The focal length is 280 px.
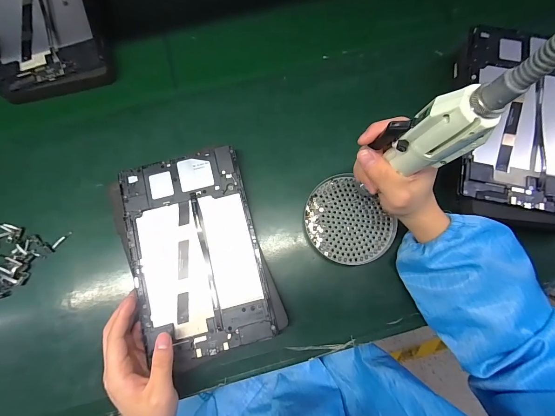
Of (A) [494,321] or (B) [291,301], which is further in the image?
(B) [291,301]

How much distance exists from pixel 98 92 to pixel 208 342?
383 millimetres

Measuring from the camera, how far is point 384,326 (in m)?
0.350

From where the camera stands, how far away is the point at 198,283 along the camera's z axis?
0.335 m

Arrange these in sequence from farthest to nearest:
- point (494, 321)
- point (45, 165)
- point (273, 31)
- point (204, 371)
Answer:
point (273, 31), point (45, 165), point (204, 371), point (494, 321)

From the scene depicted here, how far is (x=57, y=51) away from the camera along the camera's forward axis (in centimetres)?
40.3

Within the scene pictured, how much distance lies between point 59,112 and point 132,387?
1.258 feet

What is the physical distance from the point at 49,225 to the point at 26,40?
27.8 cm

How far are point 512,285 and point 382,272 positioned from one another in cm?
12.6

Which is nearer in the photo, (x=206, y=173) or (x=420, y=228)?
(x=420, y=228)

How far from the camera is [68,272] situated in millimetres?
366

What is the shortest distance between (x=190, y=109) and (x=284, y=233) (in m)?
0.231

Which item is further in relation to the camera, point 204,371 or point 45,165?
point 45,165

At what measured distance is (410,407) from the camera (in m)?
0.296

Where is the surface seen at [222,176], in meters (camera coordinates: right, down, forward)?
(-0.070, -0.040, 0.360)

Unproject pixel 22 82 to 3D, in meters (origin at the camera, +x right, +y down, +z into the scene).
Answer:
(-0.357, -0.175, 0.395)

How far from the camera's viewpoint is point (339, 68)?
419 millimetres

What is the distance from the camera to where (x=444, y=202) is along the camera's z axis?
37.3 cm

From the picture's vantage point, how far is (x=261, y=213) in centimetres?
38.2

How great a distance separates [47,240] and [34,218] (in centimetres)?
4.3

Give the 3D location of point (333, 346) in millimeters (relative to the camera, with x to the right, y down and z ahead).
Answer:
(68, 169, 343)

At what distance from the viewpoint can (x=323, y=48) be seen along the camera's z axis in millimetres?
443

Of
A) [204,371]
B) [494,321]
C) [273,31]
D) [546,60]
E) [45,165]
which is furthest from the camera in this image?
[273,31]
